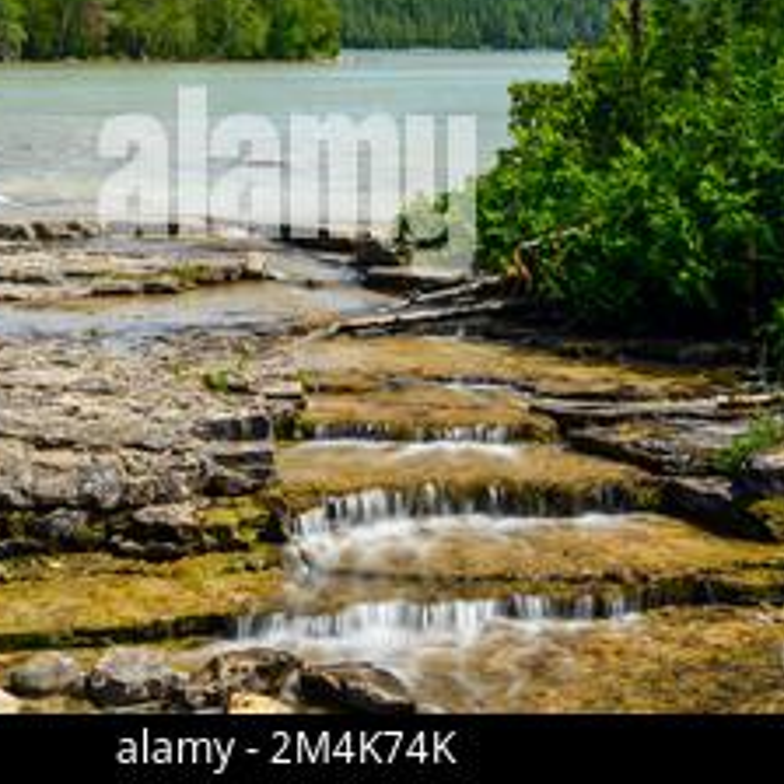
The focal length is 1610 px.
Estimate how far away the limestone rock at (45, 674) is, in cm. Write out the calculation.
Edge pixels: (7, 677), (84, 670)
Real span ≈ 39.8 cm
Span in pixels = √((84 − 7)² + (677 − 670)²) = 77 px
Distance = focal length × real span / span in pixels = 1610 × 39.8 / 77 = 832.2 cm
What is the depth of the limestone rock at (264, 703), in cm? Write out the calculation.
Edge pixels: (225, 706), (293, 707)
Real span ≈ 33.3 cm
Span in pixels = √((293 − 225)² + (707 − 706)²) = 68 px
Distance = focal length × real span / span in pixels = 1610 × 33.3 / 68 = 788.4 cm
